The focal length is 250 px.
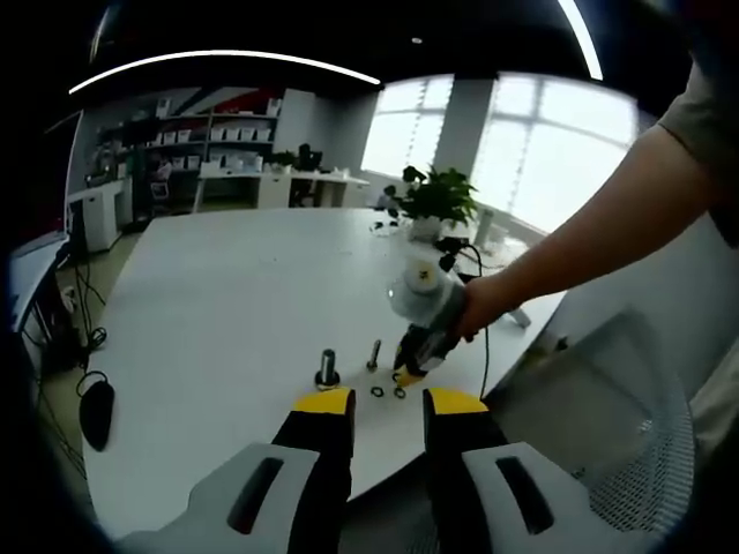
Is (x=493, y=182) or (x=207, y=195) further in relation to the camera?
(x=207, y=195)

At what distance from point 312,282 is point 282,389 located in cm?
31.8

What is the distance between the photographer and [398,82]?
351.6 centimetres

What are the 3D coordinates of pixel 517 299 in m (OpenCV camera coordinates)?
(0.151, 0.021, 0.255)

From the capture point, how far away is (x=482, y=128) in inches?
99.67

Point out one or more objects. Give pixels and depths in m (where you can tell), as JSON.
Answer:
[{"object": "big stud", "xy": [328, 368], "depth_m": 0.300}, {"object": "potted plant", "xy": [437, 196], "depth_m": 1.039}, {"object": "mesh chair", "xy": [624, 439]}, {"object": "black mouse", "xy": [97, 412]}]

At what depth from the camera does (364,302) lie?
0.54 m

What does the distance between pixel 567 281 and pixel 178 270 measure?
2.567 ft

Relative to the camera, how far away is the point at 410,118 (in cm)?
350.9

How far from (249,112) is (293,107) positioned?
1.06 m

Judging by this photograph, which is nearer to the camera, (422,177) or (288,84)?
(422,177)

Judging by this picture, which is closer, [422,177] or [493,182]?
[422,177]

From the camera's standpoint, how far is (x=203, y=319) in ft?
1.19

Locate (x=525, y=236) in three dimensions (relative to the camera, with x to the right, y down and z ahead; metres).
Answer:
(1.569, -0.513, 2.421)

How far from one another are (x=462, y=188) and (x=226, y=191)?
4844 millimetres

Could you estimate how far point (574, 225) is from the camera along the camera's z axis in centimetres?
20.5

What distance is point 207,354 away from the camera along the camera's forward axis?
0.30m

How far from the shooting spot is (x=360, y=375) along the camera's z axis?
0.36 metres
